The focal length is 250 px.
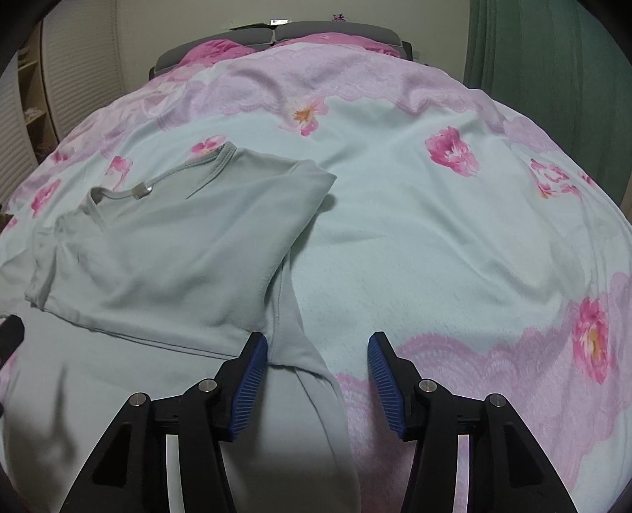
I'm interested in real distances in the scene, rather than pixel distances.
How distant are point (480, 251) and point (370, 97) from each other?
0.682 ft

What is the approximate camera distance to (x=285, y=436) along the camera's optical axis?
9.1 centimetres

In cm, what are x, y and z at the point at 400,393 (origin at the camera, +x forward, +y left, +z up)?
(7.1, -2.8, -4.5)

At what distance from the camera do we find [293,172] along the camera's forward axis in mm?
181

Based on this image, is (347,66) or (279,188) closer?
(279,188)

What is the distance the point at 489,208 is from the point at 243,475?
0.244 m

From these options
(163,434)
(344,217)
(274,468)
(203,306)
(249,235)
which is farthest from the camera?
(344,217)

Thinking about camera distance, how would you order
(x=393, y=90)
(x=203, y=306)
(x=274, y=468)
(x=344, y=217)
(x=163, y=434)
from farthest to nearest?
(x=393, y=90)
(x=344, y=217)
(x=203, y=306)
(x=274, y=468)
(x=163, y=434)

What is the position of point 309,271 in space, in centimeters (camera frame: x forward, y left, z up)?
(14.4, 0.4, -0.9)

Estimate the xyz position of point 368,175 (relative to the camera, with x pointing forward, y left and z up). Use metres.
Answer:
(0.200, -0.044, 0.069)

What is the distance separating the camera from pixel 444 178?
194 millimetres

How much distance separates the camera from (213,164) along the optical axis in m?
0.187

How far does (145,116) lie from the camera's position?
13.17 inches

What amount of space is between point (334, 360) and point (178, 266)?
103 millimetres

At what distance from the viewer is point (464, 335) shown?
115 millimetres

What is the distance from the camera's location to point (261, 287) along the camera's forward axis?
0.126 meters

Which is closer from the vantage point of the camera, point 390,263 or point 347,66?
point 390,263

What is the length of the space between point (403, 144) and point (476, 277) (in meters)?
0.158

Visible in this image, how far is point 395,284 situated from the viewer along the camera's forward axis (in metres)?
0.137

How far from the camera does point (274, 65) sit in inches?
9.94

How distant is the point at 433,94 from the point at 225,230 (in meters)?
0.301

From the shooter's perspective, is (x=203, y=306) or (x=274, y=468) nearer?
(x=274, y=468)

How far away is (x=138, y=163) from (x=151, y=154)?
0.018 meters
